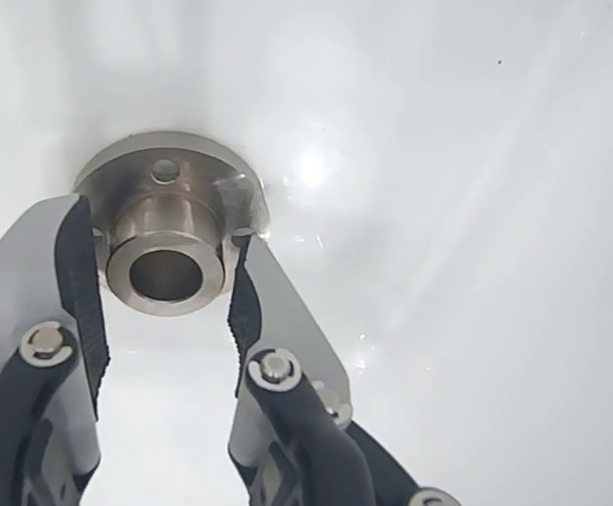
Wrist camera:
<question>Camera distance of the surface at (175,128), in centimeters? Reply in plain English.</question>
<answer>The distance between the lens and the surface at (175,128) is 15.0 centimeters.</answer>
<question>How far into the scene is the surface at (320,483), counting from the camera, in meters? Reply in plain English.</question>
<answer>The surface at (320,483) lies at roughly 0.075 meters from the camera.</answer>
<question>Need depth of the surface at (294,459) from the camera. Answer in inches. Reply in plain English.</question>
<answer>The depth of the surface at (294,459) is 3.1 inches.</answer>
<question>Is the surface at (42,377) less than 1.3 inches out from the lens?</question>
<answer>no</answer>
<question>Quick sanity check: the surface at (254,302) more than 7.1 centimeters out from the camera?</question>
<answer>yes</answer>
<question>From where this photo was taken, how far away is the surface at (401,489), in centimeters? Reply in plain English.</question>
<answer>The surface at (401,489) is at a depth of 8.4 centimeters.</answer>
